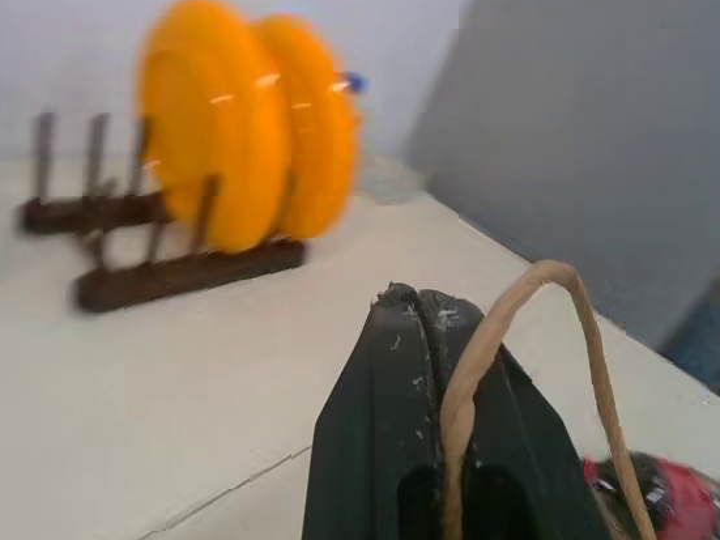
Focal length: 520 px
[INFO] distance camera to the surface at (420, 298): 8.7 centimetres.
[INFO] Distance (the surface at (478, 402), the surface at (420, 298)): 2.6 centimetres.
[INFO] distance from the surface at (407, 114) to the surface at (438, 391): 85.8 centimetres.
